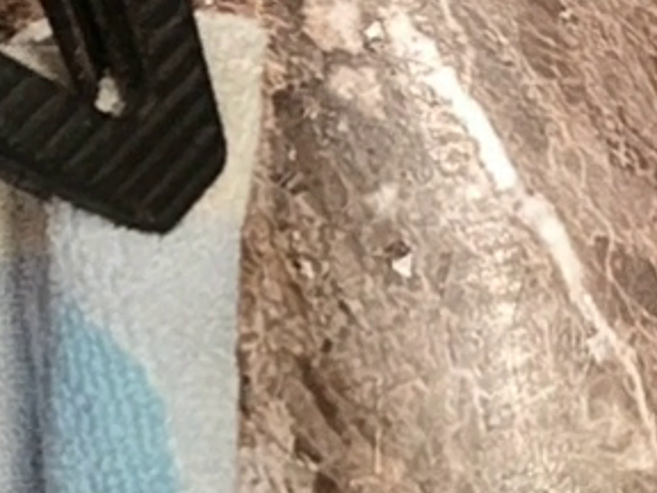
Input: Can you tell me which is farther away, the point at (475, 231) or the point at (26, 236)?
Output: The point at (475, 231) lies farther out.
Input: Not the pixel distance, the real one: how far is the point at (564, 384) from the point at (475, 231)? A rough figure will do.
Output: It's about 30 millimetres.
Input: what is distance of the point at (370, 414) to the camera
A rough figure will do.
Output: About 125 millimetres from the camera.
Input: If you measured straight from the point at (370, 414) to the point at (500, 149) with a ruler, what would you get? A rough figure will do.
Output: Just about 51 millimetres.
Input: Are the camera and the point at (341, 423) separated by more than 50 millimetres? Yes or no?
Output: yes
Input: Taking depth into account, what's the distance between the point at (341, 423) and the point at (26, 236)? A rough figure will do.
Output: Around 58 millimetres.
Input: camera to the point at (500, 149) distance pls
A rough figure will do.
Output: 136 millimetres from the camera.
